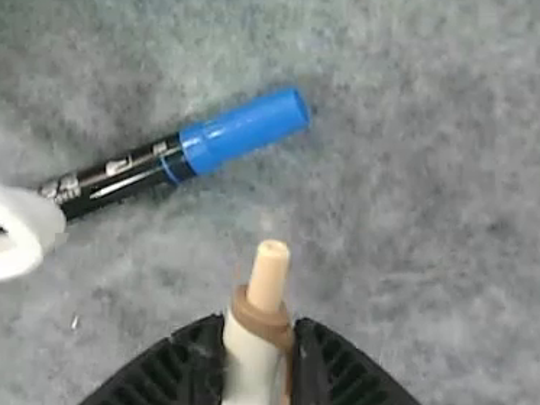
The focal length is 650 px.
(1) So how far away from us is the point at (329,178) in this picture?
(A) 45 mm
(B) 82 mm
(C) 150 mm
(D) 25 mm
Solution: (C) 150 mm
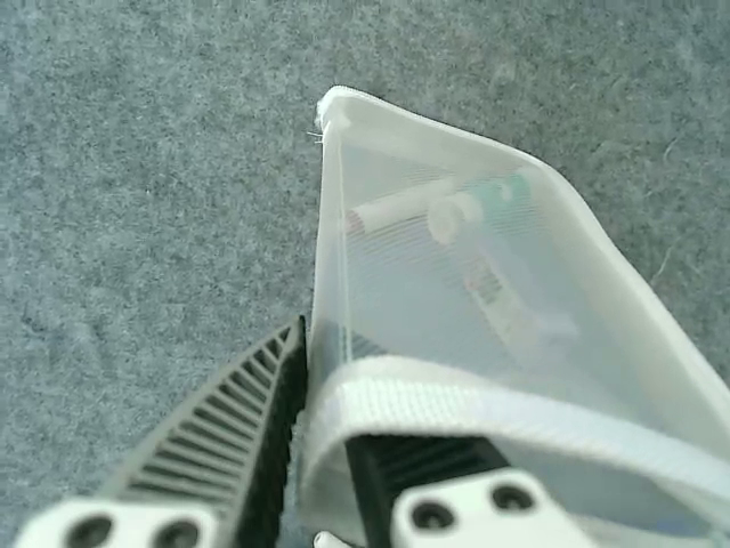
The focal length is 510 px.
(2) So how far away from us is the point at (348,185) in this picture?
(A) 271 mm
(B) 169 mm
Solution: (A) 271 mm
